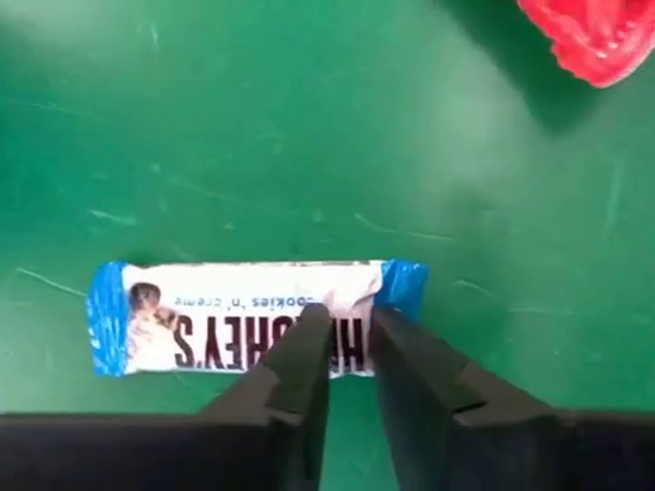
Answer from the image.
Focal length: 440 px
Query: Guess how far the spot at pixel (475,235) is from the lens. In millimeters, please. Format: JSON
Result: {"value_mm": 111}
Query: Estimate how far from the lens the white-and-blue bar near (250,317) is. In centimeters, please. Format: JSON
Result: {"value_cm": 11.1}
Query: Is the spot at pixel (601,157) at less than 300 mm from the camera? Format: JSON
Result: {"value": true}
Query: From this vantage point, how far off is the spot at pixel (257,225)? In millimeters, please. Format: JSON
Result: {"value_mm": 121}
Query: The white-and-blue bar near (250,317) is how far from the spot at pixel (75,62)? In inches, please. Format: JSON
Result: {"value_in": 3.9}
